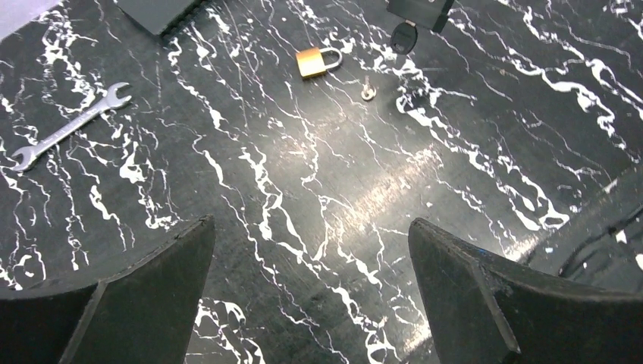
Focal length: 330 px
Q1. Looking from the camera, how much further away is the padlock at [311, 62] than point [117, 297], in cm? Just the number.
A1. 33.0

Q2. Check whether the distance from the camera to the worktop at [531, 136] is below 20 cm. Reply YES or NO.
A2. NO

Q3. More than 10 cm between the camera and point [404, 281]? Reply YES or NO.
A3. YES

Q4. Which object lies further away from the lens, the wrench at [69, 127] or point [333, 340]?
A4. wrench at [69, 127]

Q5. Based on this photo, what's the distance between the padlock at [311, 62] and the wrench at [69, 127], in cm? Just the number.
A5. 33.5

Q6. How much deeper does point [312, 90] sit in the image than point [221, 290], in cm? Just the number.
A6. 6.0

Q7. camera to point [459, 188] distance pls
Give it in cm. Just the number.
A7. 35.0

